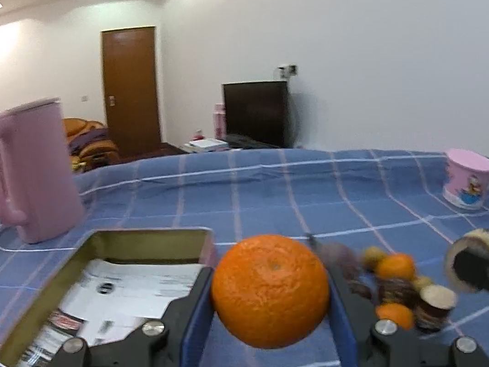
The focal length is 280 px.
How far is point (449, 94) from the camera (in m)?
0.93
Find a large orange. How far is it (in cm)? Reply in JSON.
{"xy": [271, 284], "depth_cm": 9.3}
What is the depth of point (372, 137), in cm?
135.0
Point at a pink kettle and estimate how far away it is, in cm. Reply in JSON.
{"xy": [37, 172], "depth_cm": 31.1}
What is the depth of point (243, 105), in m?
1.97
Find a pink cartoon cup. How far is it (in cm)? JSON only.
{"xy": [472, 172], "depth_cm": 38.0}
